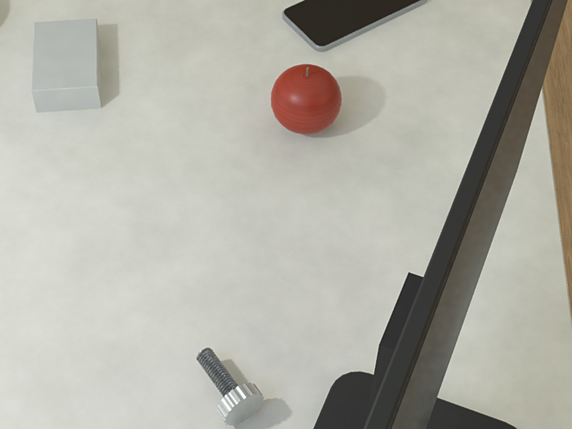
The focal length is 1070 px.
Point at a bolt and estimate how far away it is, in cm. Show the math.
Position in the image: (232, 393)
Edges: (200, 351), (249, 416)
Size in pixels = √((249 − 200)² + (416 − 351)²) = 81 px
True size ≈ 6.8 cm
Distance = focal length × true size / size in pixels = 1070 × 6.8 / 81 = 89.8 cm
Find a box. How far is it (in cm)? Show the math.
Position in the image: (66, 65)
Edges: (33, 66), (99, 64)
Size in pixels = √((99 − 33)² + (66 − 64)²) = 66 px
True size ≈ 6.8 cm
Distance = focal length × true size / size in pixels = 1070 × 6.8 / 66 = 110.2 cm
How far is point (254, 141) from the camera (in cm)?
107.8
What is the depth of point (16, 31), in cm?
117.2
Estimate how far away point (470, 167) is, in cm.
44.8
